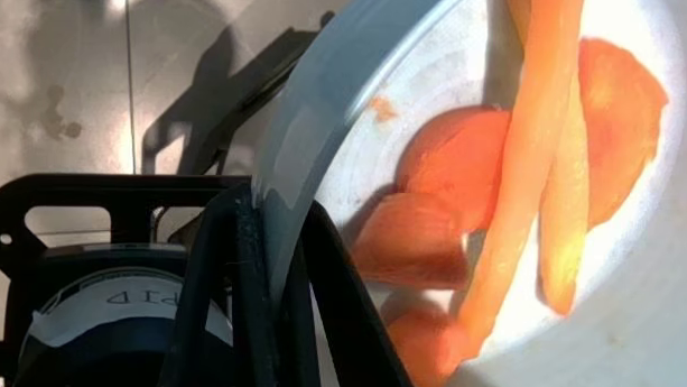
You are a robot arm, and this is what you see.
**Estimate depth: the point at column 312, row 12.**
989 mm.

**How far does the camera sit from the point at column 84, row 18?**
903 mm.

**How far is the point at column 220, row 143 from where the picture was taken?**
882 mm.

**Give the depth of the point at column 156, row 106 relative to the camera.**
955 mm.

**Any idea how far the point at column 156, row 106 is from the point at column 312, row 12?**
238 mm.

